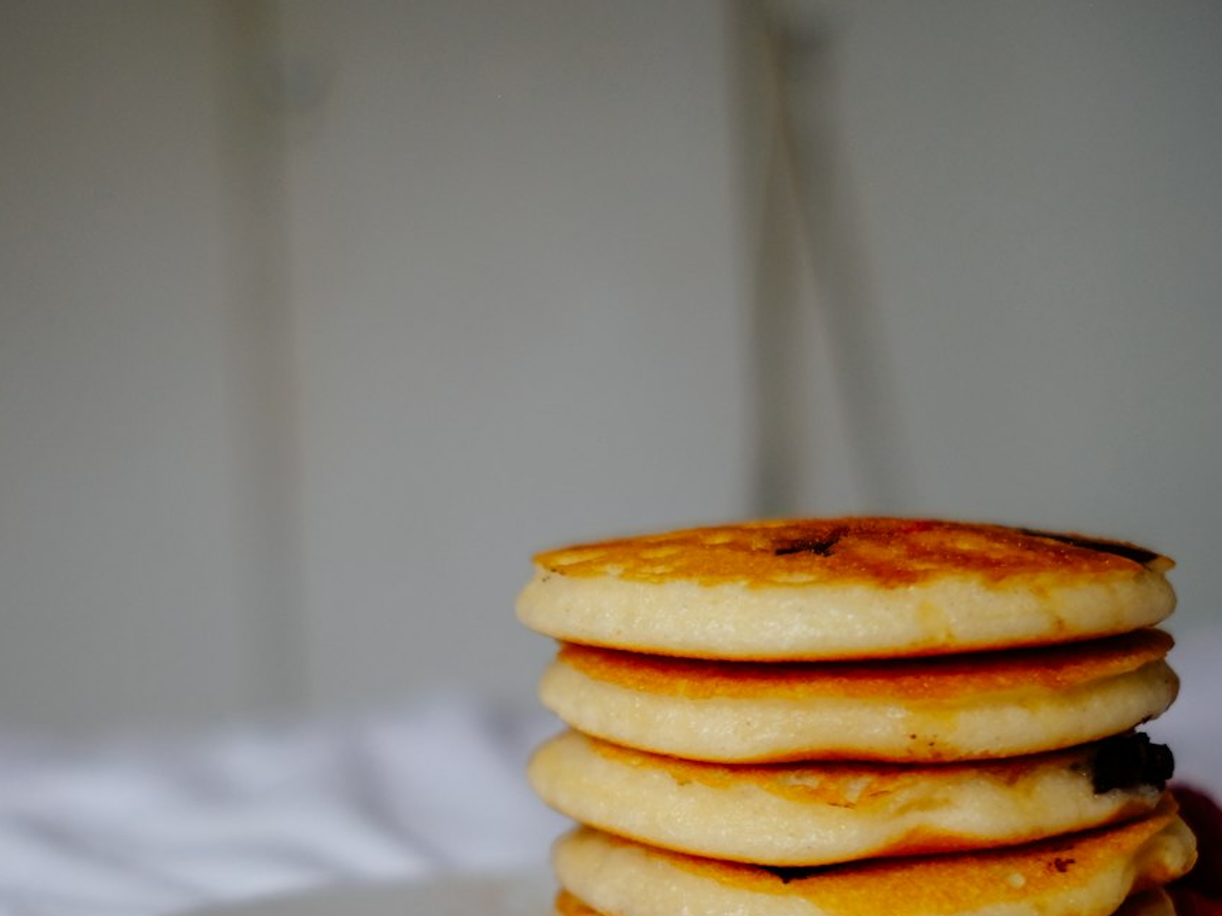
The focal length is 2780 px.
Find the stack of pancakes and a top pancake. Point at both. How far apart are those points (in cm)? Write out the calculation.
Stack of pancakes: at (868, 788), depth ≈ 33.9 cm
Top pancake: at (842, 589), depth ≈ 33.6 cm
Gap across the image ≈ 2.4 cm
Depth gap = 33.9 - 33.6 = 0.3 cm
Distance = √(gap across the image² + depth gap²) = √(2.4² + 0.3²) = 2.4 cm
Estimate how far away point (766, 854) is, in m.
0.339
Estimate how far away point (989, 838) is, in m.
0.341
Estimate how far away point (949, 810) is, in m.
0.340
